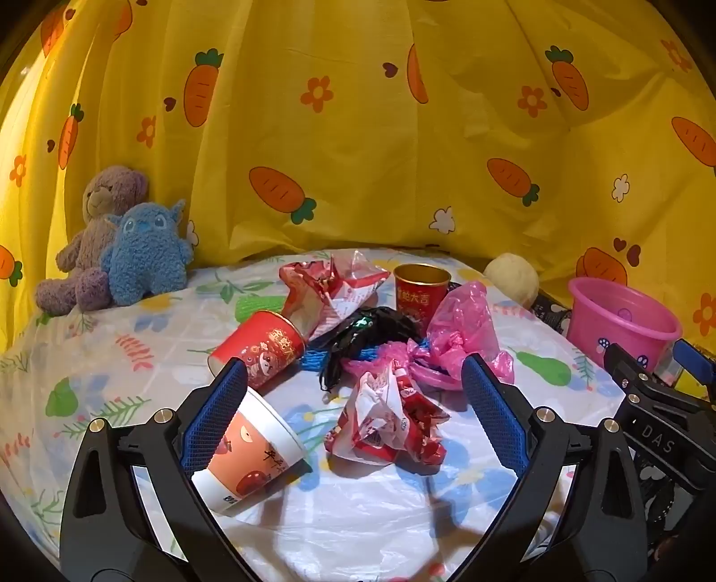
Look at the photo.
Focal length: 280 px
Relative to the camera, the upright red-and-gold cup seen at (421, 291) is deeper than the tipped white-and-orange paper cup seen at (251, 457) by 17.6 cm.
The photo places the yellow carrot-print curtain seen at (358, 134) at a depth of 46.5 cm.
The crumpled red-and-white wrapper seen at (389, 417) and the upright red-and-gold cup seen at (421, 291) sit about 17.6 cm from each other.
